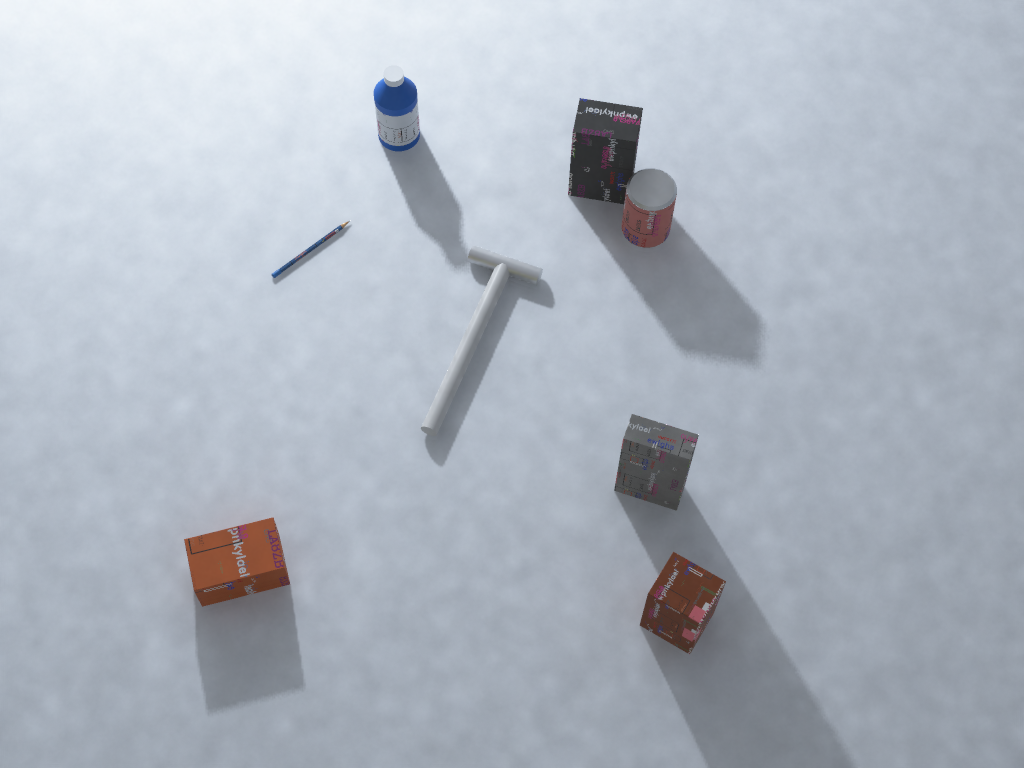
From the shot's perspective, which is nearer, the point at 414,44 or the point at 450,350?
the point at 450,350

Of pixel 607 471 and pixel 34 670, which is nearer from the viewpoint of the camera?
pixel 34 670

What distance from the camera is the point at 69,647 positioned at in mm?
2062

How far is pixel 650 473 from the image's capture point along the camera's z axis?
2.081 m

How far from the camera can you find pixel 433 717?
2.024 meters

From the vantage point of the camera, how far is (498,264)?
230.8 centimetres

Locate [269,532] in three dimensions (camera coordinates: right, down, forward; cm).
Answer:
(-32.2, 19.7, 206.9)

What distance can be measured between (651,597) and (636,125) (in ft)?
2.309

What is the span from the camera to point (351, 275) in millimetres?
2325

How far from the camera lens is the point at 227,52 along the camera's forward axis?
98.90 inches

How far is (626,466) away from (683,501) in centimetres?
12.7

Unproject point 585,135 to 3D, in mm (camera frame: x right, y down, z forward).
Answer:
(106, -359, 2249)

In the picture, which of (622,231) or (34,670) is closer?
(34,670)

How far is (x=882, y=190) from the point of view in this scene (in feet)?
7.884

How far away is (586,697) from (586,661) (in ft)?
0.159

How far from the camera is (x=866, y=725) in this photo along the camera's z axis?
2.025 metres

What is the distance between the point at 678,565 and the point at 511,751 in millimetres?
323
